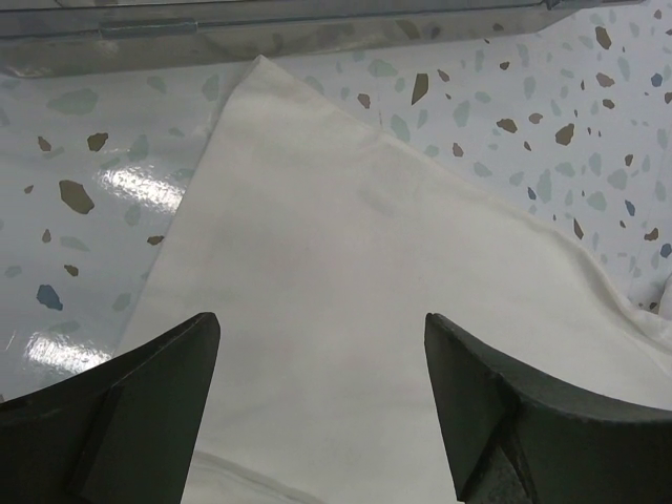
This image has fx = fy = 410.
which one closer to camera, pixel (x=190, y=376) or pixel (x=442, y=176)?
Going with pixel (x=190, y=376).
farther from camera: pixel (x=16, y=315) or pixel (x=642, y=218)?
The farther one is pixel (x=642, y=218).
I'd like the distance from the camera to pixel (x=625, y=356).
Somewhere near 34.3 cm.
